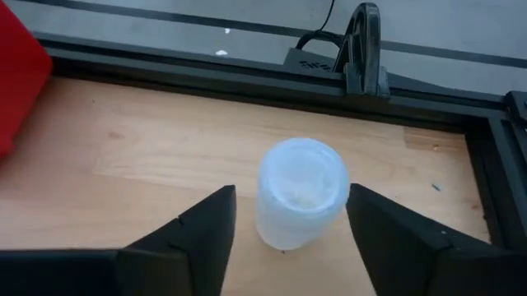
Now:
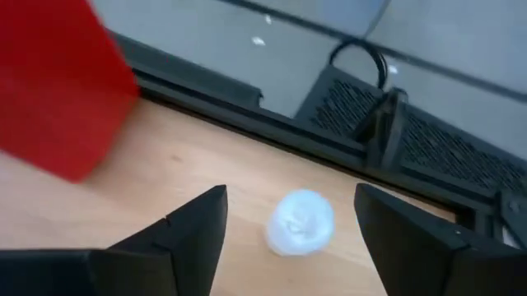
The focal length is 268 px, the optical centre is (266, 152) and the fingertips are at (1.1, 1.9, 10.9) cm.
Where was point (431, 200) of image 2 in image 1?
[429, 122]
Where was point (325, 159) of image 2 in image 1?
[299, 100]
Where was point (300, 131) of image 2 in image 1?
[264, 71]
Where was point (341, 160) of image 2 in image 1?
[318, 95]
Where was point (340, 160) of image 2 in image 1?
[317, 95]
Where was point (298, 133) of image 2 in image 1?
[262, 74]
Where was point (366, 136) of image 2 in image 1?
[341, 64]
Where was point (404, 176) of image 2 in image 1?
[393, 98]
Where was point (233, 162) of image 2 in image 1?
[190, 127]
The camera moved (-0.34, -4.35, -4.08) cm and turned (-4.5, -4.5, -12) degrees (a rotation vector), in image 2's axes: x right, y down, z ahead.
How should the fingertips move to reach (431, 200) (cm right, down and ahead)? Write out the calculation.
In image 1: (429, 122)
Lens distortion: small
With the camera's turn undone = (429, 122) rotated by (4.5, 4.5, 12) degrees = (466, 138)
Shift in y = 138 - 200 = -62 px
Pixels from centre = 138 - 152 = -14 px
Depth = (focal length * move down - pixels from centre * move ahead) / shift = (268 * (-4.35) - (-14) * (-4.08)) / (-62) = (-1165.8 - 57.12) / (-62) = -1222.92 / (-62) = 19.7 cm
Right of the camera = (x - centre x) * depth / focal length = (431 - 266) * 19.7 / 268 = 12.1 cm
Down from the camera = (y - centre y) * depth / focal length = (200 - 152) * 19.7 / 268 = 3.5 cm
From the fingertips = (right, down, depth) - fingertips = (12.1, 3.5, 19.7) - (1.1, 1.9, 10.9) = (11.0, 1.6, 8.8) cm
Between the fingers? no
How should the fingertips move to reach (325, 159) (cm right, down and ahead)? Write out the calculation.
In image 1: (299, 100)
Lens distortion: small
With the camera's turn undone = (299, 100) rotated by (4.5, 4.5, 12) degrees = (334, 88)
Shift in y = 88 - 159 = -71 px
Pixels from centre = 88 - 152 = -64 px
Depth = (focal length * move down - pixels from centre * move ahead) / shift = (268 * (-4.35) - (-64) * (-4.08)) / (-71) = (-1165.8 - 261.12) / (-71) = -1426.92 / (-71) = 20.1 cm
Right of the camera = (x - centre x) * depth / focal length = (325 - 266) * 20.1 / 268 = 4.4 cm
Down from the camera = (y - centre y) * depth / focal length = (159 - 152) * 20.1 / 268 = 0.5 cm
From the fingertips = (right, down, depth) - fingertips = (4.4, 0.5, 20.1) - (1.1, 1.9, 10.9) = (3.3, -1.4, 9.2) cm
Between the fingers? no
